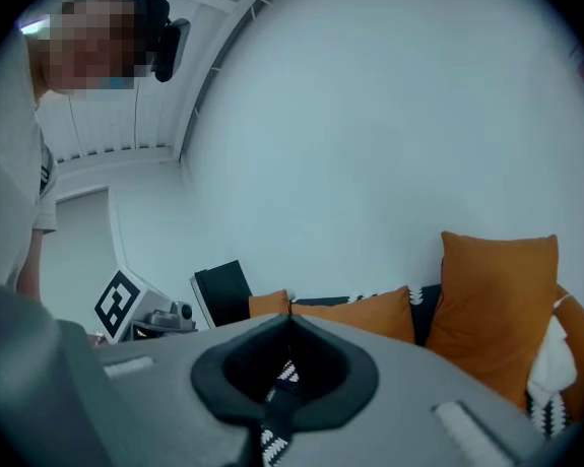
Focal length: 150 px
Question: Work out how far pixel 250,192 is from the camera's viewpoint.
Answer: The distance between the camera and pixel 250,192 comes out to 98.3 centimeters.

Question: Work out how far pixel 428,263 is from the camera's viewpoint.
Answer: The distance between the camera and pixel 428,263 comes out to 42.1 centimeters.

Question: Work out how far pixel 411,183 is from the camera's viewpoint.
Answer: The distance between the camera and pixel 411,183 comes out to 41.8 centimeters.

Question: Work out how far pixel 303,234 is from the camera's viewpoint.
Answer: The distance between the camera and pixel 303,234 comes out to 76.6 centimeters.

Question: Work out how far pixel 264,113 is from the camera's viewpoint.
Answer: The distance between the camera and pixel 264,113 comes out to 76.1 centimeters.

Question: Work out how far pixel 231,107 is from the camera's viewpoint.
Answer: The distance between the camera and pixel 231,107 comes out to 95.6 centimeters.

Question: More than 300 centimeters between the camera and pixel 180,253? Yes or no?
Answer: no

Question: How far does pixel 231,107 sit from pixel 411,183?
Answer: From pixel 411,183 to pixel 231,107 it is 130.1 centimeters.

